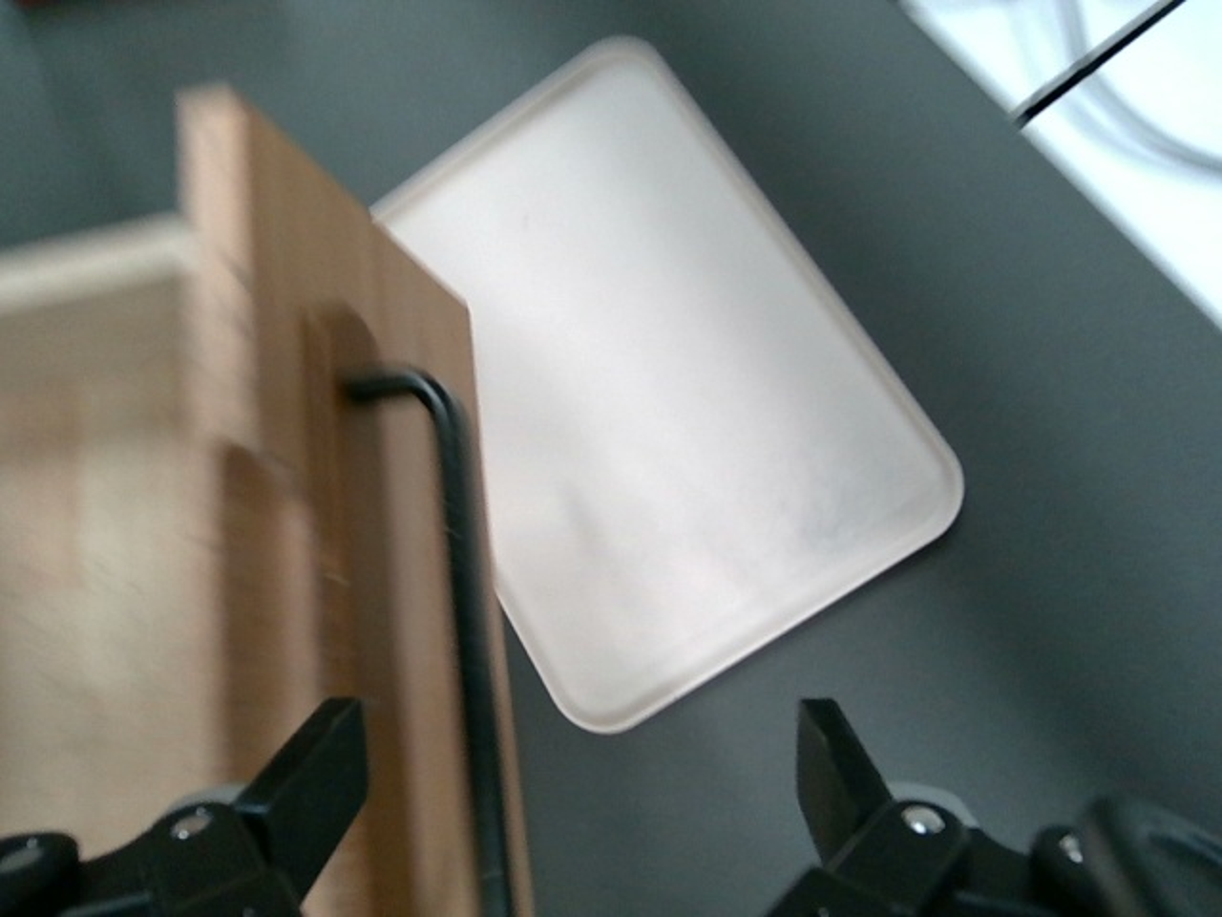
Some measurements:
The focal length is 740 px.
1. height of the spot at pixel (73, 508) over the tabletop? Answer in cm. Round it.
22 centimeters
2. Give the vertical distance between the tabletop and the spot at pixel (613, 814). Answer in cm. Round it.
0 centimeters
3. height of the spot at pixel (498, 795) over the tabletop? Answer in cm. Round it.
27 centimeters
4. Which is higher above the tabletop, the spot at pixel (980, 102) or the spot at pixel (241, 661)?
The spot at pixel (241, 661)
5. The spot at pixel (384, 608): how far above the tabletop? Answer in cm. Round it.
27 centimeters
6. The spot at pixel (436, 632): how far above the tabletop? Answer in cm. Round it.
27 centimeters
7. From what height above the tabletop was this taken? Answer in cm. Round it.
45 centimeters
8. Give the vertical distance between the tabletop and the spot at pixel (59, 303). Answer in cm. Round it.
26 centimeters
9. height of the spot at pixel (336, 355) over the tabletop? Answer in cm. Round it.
28 centimeters
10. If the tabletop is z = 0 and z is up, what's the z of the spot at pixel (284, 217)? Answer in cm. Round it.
30 centimeters
